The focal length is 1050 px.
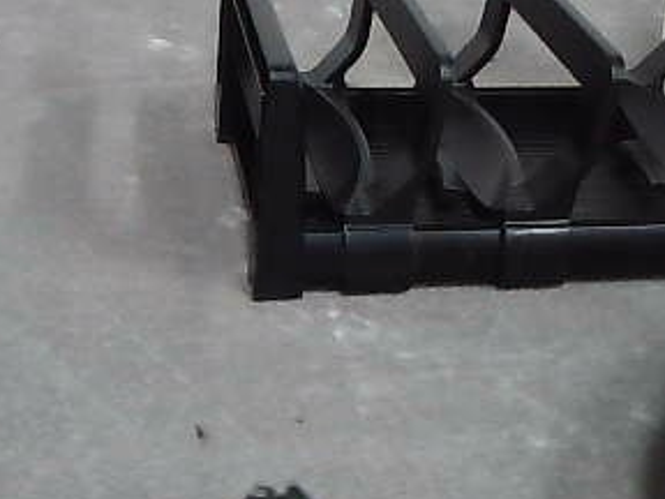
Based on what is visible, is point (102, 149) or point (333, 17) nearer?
point (102, 149)

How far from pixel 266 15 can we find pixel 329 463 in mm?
141

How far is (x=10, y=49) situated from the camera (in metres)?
0.462

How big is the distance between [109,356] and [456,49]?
11.16 inches

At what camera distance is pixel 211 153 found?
40.6cm

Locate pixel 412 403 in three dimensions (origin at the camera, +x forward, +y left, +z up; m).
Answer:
(0.300, -0.023, -0.044)

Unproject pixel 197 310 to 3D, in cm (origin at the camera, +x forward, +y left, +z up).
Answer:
(32.4, 4.2, -1.9)

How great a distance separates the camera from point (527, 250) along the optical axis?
34.9 centimetres

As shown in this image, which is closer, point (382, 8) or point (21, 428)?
point (21, 428)

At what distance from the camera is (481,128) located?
386 millimetres

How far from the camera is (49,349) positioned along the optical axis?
30.2 centimetres

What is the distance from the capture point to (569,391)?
312 mm

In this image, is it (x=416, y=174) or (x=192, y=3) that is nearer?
(x=416, y=174)

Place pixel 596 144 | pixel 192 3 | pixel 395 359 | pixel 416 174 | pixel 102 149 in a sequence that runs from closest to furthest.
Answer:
pixel 395 359 < pixel 596 144 < pixel 416 174 < pixel 102 149 < pixel 192 3

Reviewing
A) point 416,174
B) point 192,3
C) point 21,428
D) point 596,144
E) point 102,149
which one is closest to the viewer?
point 21,428

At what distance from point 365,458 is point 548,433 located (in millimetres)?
54

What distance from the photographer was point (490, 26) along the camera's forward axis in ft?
1.361

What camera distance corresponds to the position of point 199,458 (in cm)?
27.2

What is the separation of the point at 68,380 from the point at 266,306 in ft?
0.226

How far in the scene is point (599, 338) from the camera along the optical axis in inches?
13.19

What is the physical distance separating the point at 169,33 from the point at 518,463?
294mm

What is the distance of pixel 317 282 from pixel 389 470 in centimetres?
7.9

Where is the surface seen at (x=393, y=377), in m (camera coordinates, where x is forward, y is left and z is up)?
(0.308, -0.018, -0.038)
